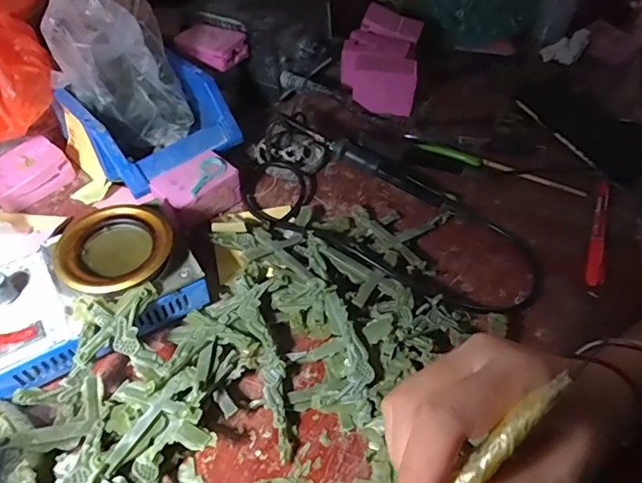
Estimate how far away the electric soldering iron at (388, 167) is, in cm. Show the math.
Edge pixels: (285, 119), (474, 214)
Physical size across the line of sight ≈ 20.3 cm
Size in the image = √((474 − 285)² + (214 − 119)²) = 212 px
Focal length ≈ 480 px
Depth = focal length × physical size / size in the image = 480 × 20.3 / 212 = 46.0 cm
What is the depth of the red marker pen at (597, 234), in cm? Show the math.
Edge pixels: (601, 183), (593, 288)
Physical size across the line of sight ≈ 9.6 cm
Size in the image = √((601 − 593)² + (288 − 183)²) = 105 px
Depth = focal length × physical size / size in the image = 480 × 9.6 / 105 = 43.9 cm
